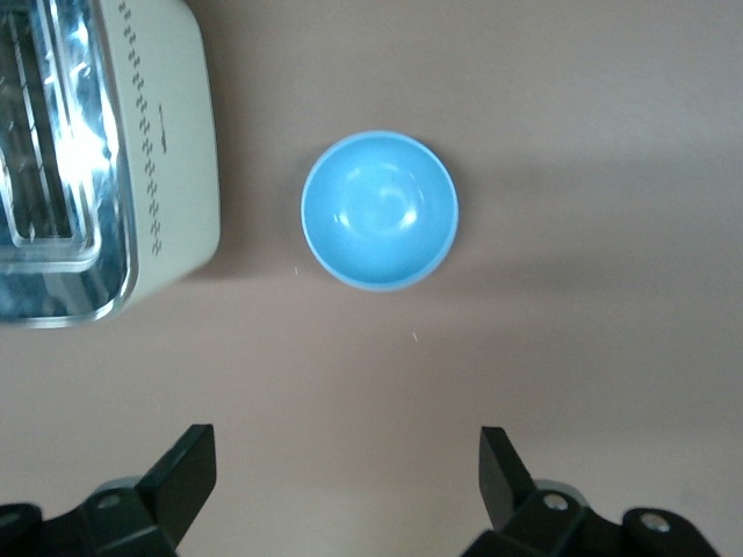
The gripper needs to line up with the blue bowl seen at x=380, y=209; what side-to-side move does that take? No need to be exact.
Answer:
15 millimetres right
Based on the wrist camera, what up or down move of the end effector aligns it with the blue bowl? No need to be exact.
Answer:
109 millimetres up
200 millimetres forward along the gripper axis — would that still leave it short of the blue bowl?
Answer:
yes
